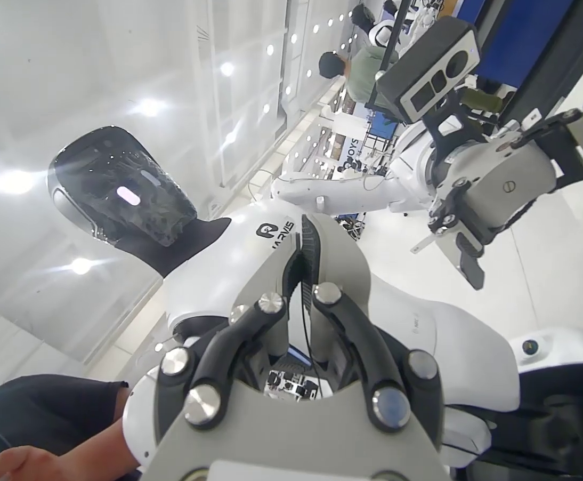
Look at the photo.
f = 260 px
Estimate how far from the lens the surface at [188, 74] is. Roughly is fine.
The depth is 149 inches.

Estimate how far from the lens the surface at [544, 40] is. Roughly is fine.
The depth is 41 inches.

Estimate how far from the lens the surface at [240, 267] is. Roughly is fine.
The depth is 15 inches.

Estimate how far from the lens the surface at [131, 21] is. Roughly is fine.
The depth is 110 inches.

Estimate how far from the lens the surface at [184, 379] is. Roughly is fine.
The depth is 3 inches.

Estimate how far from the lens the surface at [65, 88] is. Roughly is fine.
The depth is 103 inches.

